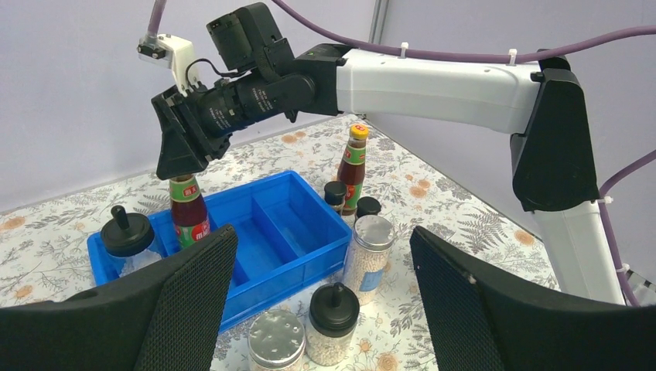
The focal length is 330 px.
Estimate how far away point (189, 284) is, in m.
0.097
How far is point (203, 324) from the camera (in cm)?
10.7
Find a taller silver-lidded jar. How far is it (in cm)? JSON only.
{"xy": [374, 233], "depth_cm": 45.4}
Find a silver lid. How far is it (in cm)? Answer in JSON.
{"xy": [276, 334], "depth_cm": 33.3}
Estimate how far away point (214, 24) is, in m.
0.352
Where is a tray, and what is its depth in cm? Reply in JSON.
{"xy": [315, 233], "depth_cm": 62.4}
